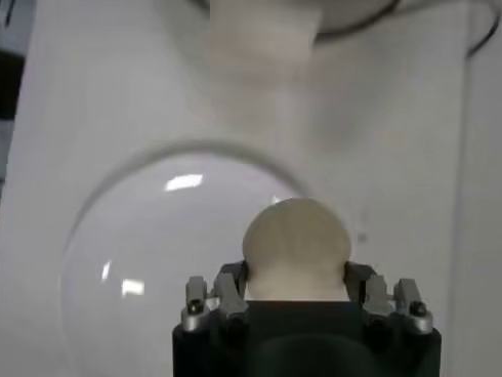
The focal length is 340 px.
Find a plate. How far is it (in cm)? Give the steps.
Position in the image: (142, 256)
Endpoints: (83, 359), (225, 156)
Apparent span = sqrt((225 - 83)^2 + (359 - 156)^2) = 248 px
Physical span ≈ 27.8 cm
Depth = focal length * physical span / apparent span = 340 * 27.8 / 248 = 38.1 cm
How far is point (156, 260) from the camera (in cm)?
40.3
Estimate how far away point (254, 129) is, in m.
0.439
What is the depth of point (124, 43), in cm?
41.0
